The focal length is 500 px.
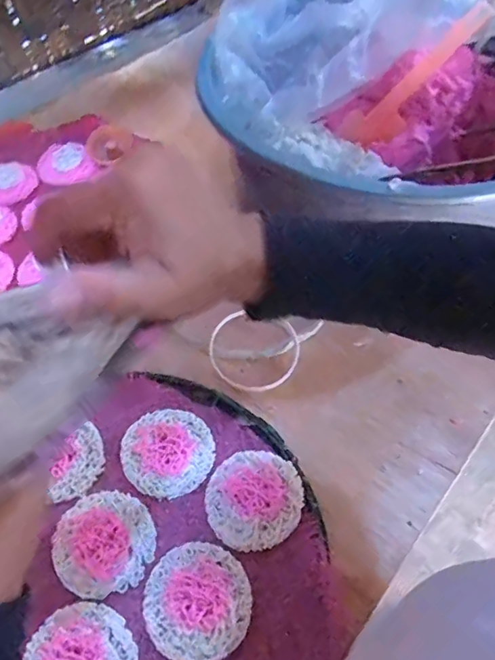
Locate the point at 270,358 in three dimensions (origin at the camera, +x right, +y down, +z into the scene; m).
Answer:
(0.024, 0.029, 0.508)

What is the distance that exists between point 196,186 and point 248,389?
28.4 centimetres

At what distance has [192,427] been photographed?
1.496ft

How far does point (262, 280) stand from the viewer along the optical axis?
26.8cm

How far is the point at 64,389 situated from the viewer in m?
0.192

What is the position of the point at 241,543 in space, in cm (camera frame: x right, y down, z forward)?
(-0.5, 17.1, 40.2)

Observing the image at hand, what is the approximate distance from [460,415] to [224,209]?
34.5 cm

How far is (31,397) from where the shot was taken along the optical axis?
18.2 cm

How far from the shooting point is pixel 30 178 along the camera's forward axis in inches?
25.65

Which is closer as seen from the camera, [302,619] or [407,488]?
[302,619]

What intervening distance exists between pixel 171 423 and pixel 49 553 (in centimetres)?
14.0

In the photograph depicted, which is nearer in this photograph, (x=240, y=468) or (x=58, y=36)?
(x=240, y=468)

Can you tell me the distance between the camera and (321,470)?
460mm

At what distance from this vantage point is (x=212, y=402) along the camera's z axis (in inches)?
18.69

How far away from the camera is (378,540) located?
1.372 feet

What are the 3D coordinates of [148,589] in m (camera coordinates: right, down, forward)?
(-0.075, 0.198, 0.384)

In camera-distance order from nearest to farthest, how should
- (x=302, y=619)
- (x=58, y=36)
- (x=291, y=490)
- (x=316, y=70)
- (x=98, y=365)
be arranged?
1. (x=98, y=365)
2. (x=302, y=619)
3. (x=291, y=490)
4. (x=316, y=70)
5. (x=58, y=36)

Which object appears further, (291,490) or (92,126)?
(92,126)

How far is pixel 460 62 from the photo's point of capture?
0.579 metres

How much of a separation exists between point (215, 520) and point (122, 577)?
0.082m

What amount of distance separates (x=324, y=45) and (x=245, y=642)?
0.615m

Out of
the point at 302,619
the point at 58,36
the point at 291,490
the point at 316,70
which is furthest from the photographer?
the point at 58,36

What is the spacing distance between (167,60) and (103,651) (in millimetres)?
773
